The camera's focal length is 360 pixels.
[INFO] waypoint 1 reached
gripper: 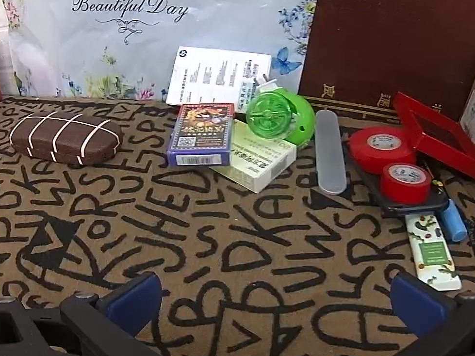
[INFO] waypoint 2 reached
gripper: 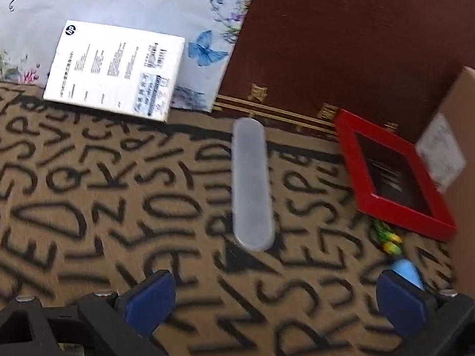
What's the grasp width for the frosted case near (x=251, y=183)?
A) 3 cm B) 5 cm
A)
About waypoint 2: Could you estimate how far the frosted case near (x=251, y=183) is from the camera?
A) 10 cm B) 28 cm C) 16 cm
B)
